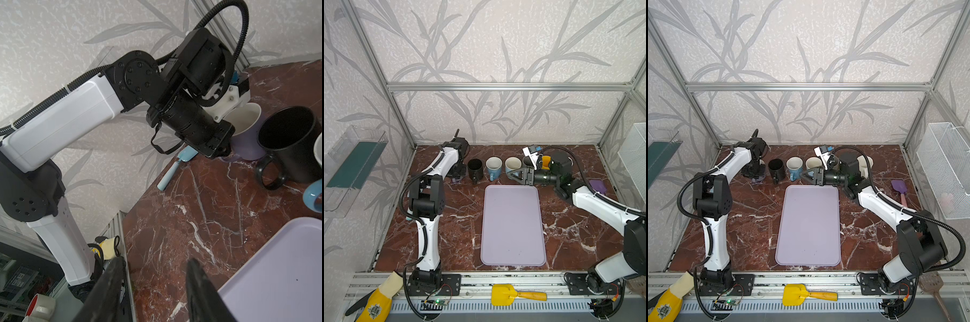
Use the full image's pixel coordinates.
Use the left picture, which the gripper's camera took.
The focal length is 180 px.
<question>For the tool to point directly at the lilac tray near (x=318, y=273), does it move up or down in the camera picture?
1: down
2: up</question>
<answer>1</answer>
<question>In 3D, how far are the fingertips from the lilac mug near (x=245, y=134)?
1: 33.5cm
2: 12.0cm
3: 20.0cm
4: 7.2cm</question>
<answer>1</answer>
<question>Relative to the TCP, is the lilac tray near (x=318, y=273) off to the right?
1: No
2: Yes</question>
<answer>2</answer>
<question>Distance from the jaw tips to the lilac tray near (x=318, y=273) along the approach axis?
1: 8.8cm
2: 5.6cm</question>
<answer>1</answer>
